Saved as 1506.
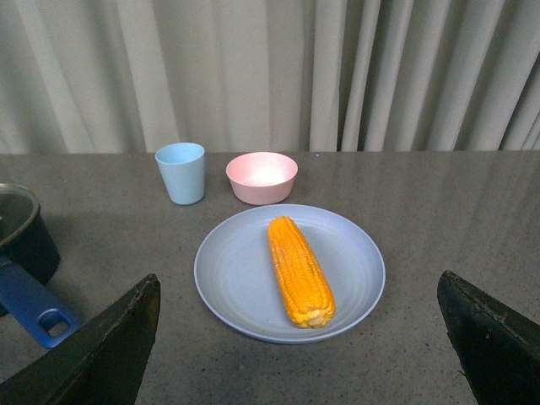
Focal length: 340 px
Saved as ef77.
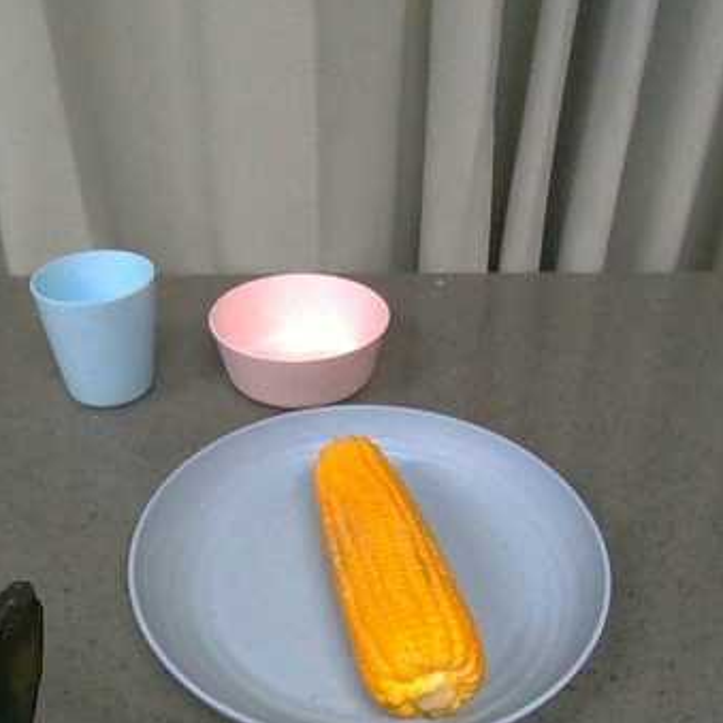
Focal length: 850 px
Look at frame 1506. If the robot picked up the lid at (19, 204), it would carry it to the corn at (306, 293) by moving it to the right in the frame.
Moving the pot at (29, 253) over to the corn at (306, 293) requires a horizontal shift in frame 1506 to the right.
